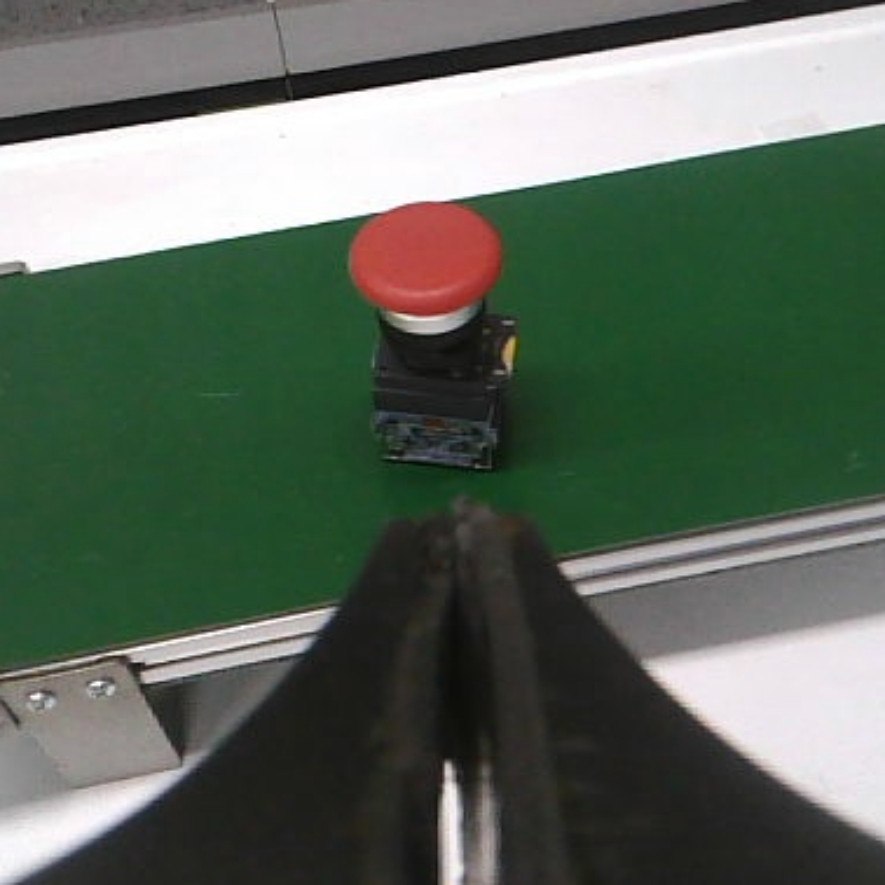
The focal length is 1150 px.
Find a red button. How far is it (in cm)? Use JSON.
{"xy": [427, 258], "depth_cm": 27.6}
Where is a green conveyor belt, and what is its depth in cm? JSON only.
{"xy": [31, 469], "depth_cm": 34.3}
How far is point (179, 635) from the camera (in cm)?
30.3
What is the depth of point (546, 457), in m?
0.332
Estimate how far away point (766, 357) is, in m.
0.352
